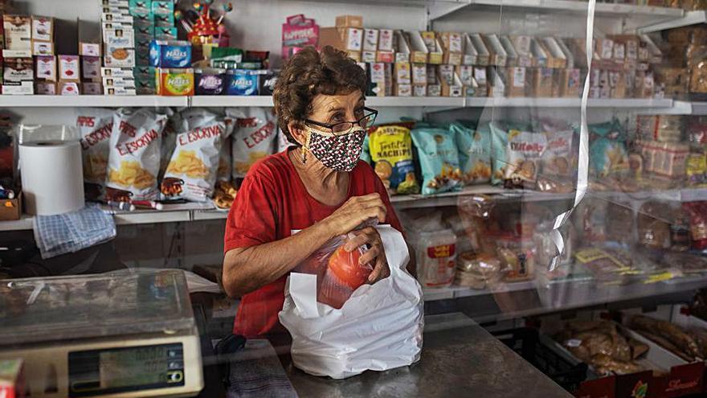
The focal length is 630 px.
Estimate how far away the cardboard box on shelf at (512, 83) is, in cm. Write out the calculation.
Edge pixels: (512, 66), (512, 97)
True size ≈ 8.1 cm
Size in the image = 97 − 66 = 31 px
Distance = focal length × true size / size in the image = 630 × 8.1 / 31 = 164.6 cm
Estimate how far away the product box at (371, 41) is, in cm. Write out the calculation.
Edge pixels: (370, 28), (370, 51)
True size ≈ 9.0 cm
Size in the image = 51 − 28 = 23 px
Distance = focal length × true size / size in the image = 630 × 9.0 / 23 = 246.5 cm
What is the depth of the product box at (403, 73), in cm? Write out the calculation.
Edge pixels: (402, 62), (402, 84)
True size ≈ 9.0 cm
Size in the image = 84 − 62 = 22 px
Distance = focal length × true size / size in the image = 630 × 9.0 / 22 = 257.7 cm
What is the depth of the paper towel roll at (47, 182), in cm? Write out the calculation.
Edge pixels: (51, 141), (51, 215)
True size ≈ 24.1 cm
Size in the image = 215 − 141 = 74 px
Distance = focal length × true size / size in the image = 630 × 24.1 / 74 = 205.2 cm
